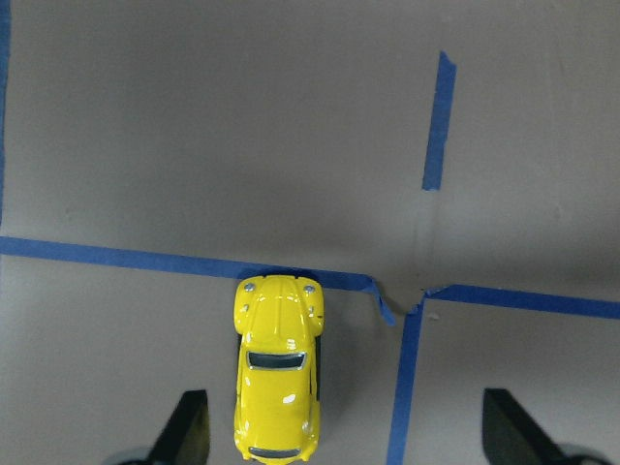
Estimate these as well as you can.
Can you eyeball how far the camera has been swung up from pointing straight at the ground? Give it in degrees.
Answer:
6°
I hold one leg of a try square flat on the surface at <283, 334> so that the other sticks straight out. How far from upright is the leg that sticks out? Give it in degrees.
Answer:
21°
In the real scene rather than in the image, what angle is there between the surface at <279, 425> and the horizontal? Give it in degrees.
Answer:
3°
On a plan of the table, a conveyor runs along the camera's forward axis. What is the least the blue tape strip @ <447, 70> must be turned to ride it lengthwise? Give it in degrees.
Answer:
10°
